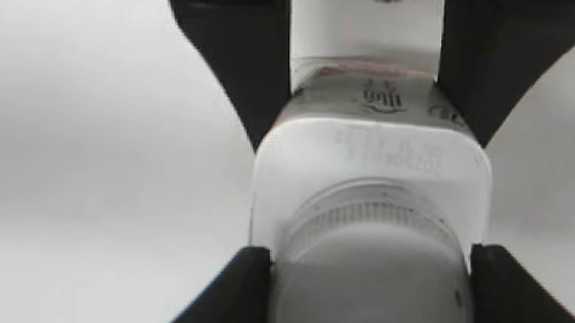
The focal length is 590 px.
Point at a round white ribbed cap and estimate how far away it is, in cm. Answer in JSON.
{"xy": [371, 305], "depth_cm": 10.9}
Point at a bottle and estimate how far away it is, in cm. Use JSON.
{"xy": [371, 188], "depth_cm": 12.3}
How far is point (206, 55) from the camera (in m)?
0.124
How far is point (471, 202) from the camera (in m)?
0.137
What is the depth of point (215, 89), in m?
0.219
